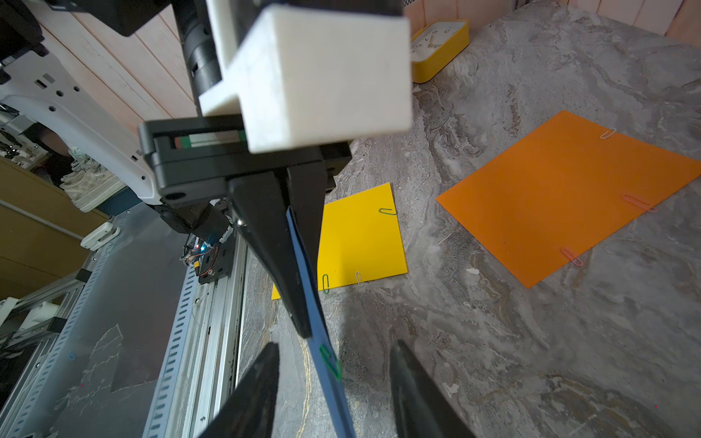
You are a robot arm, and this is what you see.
Input: With respect to the orange document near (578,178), does a rightward slide of the gripper in the camera image move it toward it or away from it?
A: toward it
B: away from it
Output: A
Input: Is a leftward sweep from the image centre the one that risks meeting the orange document?
A: yes
B: no
Output: B
